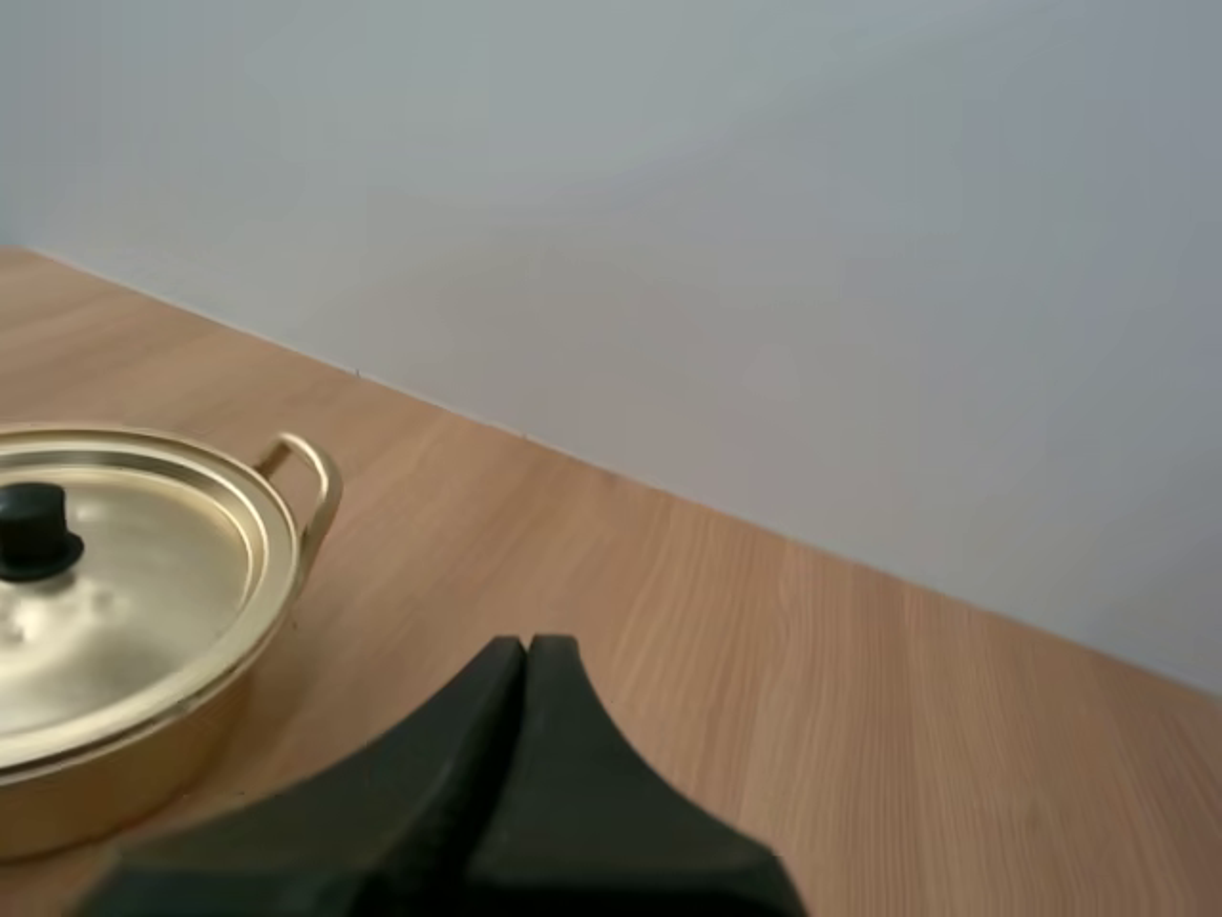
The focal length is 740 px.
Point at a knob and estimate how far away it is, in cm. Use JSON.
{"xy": [41, 549], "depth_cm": 24.1}
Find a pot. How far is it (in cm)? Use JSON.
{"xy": [159, 558], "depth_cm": 26.9}
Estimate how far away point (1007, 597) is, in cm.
49.4
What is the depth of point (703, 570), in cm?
46.5
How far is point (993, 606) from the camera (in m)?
0.50
